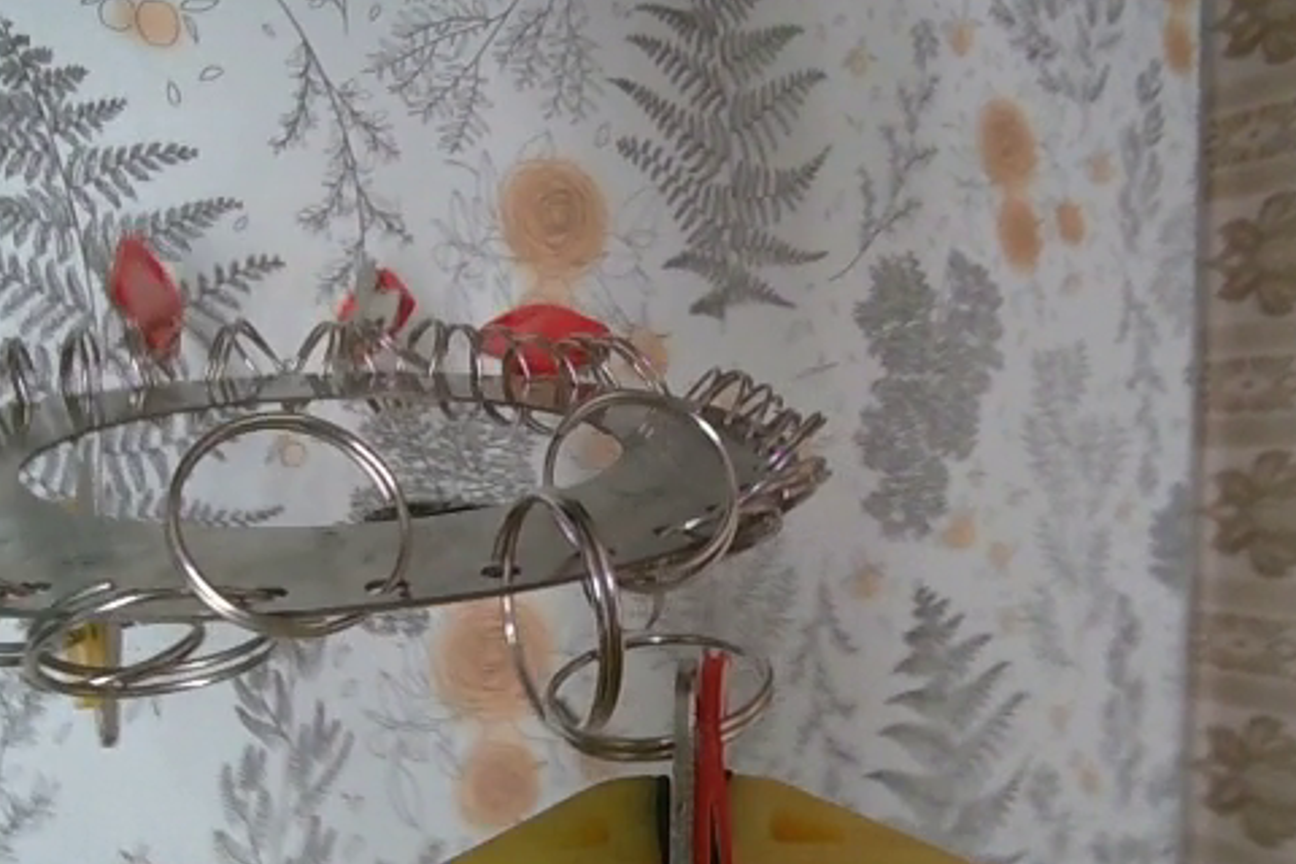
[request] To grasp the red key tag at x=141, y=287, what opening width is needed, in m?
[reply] 0.017
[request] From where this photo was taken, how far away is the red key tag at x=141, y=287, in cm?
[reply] 28.8
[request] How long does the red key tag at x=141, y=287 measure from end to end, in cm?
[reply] 2.7
